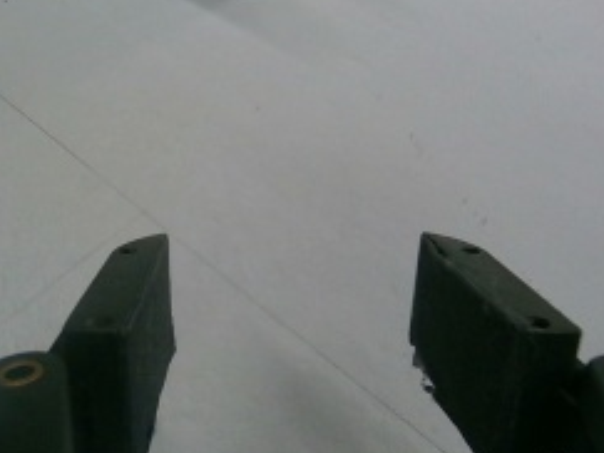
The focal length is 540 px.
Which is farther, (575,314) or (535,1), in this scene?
(535,1)

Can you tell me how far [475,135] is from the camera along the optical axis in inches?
7.92

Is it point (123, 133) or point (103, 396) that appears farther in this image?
point (123, 133)

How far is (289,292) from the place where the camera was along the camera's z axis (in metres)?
0.156

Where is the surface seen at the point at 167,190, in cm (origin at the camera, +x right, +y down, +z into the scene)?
(-4.4, -1.2, 17.4)

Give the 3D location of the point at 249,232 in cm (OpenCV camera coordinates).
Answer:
(-1.7, 0.2, 16.7)

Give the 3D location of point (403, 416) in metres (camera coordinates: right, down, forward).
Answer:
(0.025, 0.048, 0.138)

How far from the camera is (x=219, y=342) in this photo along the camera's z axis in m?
0.145

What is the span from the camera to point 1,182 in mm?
170

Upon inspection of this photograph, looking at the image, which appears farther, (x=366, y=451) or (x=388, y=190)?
(x=388, y=190)

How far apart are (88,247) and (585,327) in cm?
14.5

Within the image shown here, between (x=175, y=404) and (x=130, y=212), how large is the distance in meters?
0.064

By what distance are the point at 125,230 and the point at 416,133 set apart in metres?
0.107

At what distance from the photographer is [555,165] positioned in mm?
196

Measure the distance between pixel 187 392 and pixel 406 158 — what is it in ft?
0.355

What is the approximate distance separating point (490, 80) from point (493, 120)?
2.2 centimetres

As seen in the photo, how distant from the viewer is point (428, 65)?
0.222 m

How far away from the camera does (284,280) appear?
158 mm

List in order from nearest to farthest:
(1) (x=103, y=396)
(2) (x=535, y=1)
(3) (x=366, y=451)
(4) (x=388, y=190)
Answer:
(1) (x=103, y=396), (3) (x=366, y=451), (4) (x=388, y=190), (2) (x=535, y=1)

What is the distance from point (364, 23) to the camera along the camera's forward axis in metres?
0.236

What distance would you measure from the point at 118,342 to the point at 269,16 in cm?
19.7

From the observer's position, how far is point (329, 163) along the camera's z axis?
0.187 meters

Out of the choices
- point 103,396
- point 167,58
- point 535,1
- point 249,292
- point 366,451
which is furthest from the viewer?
point 535,1
